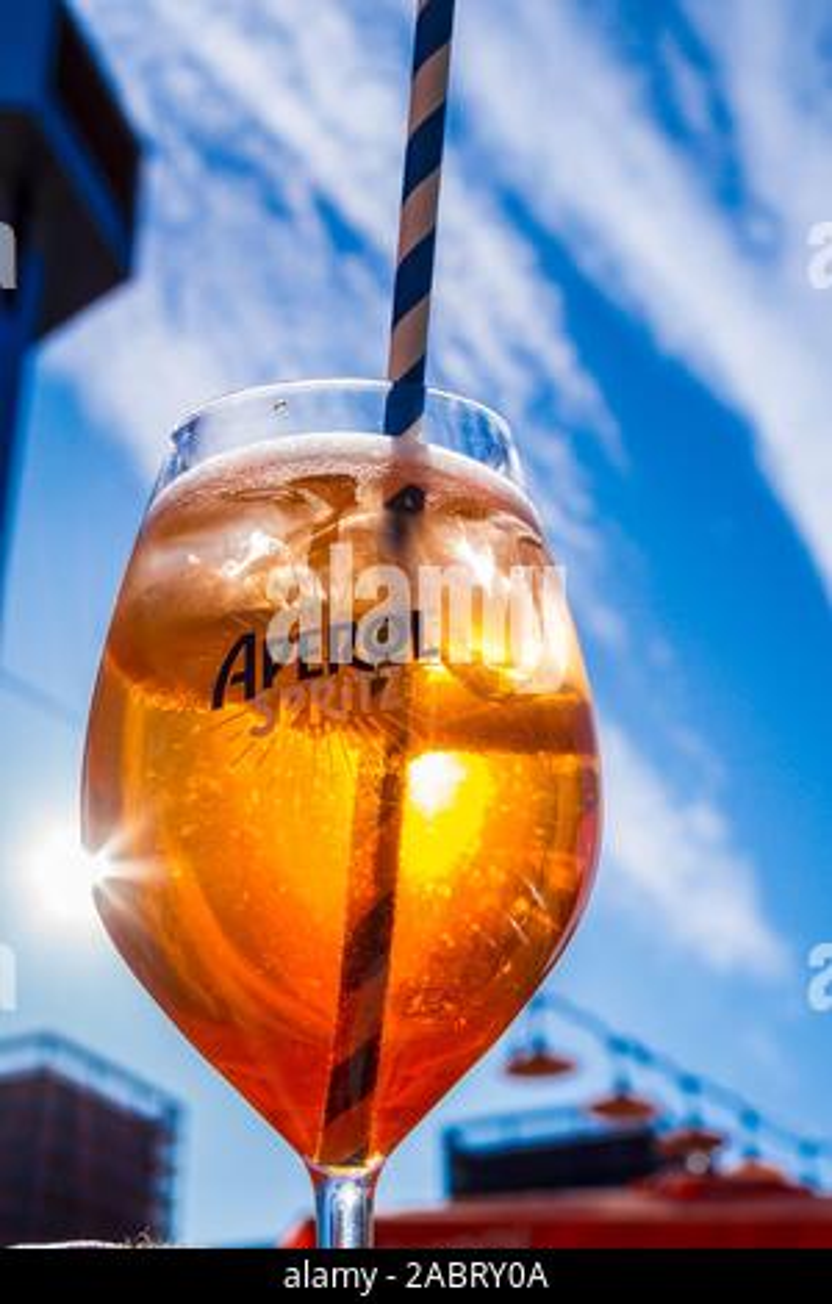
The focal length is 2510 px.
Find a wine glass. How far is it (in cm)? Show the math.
Pixel: (342, 764)
Edges: (342, 381), (342, 1238)
Span in the image = 1238 - 381 = 857 px
Real span ~ 14.7 cm
Distance from the camera = focal length * real span / span in the image = 2510 * 14.7 / 857 = 43.1 cm
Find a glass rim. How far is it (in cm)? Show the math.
Pixel: (334, 387)
Edges: (184, 417), (508, 423)
Span in the image = sqrt((508 - 184)**2 + (423 - 417)**2) = 324 px
Real span ~ 6.1 cm
Distance from the camera = focal length * real span / span in the image = 2510 * 6.1 / 324 = 47.3 cm
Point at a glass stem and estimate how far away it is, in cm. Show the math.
Pixel: (345, 1208)
Edges: (342, 1169), (348, 1247)
Span in the image = sqrt((348 - 342)**2 + (1247 - 1169)**2) = 78 px
Real span ~ 1.2 cm
Distance from the camera = focal length * real span / span in the image = 2510 * 1.2 / 78 = 38.6 cm
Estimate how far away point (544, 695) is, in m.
0.45
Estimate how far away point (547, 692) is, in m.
0.45
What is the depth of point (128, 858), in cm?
43.7
